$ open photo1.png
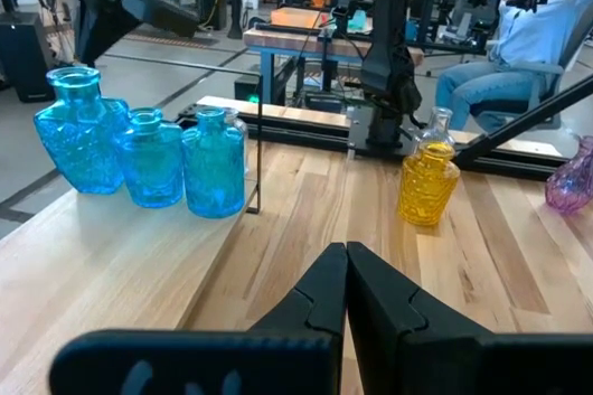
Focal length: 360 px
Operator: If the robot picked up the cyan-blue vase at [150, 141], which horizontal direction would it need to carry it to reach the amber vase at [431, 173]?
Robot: right
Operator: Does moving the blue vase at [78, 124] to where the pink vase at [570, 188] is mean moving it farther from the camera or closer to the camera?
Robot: farther
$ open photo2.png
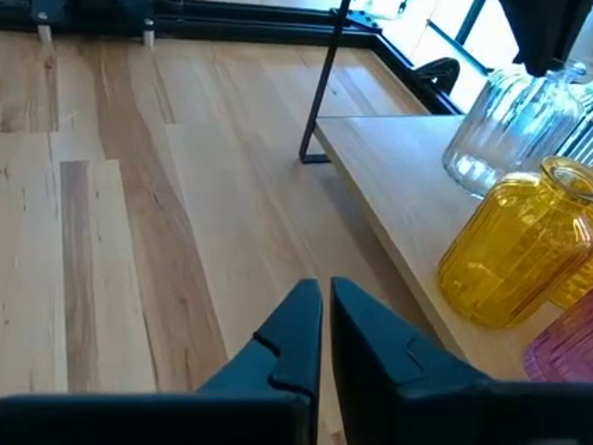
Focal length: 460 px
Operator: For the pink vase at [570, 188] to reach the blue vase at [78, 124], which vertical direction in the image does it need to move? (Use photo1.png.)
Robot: up
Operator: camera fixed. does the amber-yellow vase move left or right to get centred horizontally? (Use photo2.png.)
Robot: left
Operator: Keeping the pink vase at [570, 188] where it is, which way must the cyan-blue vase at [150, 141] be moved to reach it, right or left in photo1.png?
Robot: right
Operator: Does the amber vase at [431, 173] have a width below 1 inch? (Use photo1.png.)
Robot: No
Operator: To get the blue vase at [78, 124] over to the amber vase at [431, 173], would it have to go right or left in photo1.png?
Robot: right
